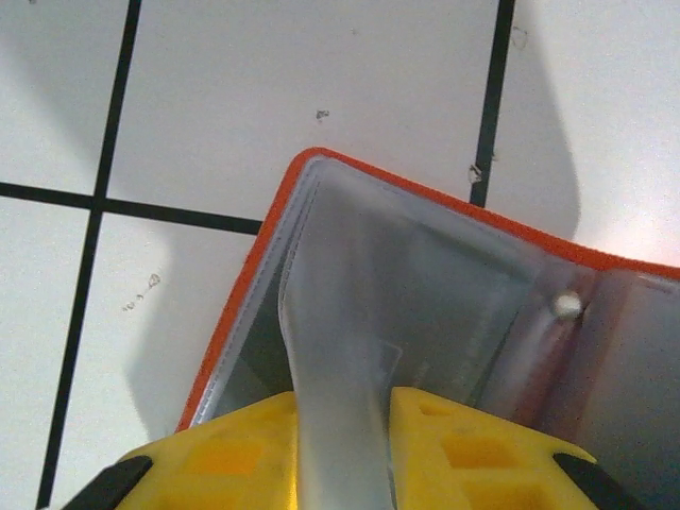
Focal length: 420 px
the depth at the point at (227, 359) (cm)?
~10.8 centimeters
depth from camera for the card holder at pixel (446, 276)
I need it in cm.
~10.0 centimeters
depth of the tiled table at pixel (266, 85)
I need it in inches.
~4.3 inches
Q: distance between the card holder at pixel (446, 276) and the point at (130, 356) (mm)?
~85 millimeters
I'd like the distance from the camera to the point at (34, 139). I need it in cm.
~11.8 centimeters
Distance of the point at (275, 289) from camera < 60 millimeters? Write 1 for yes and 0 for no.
0
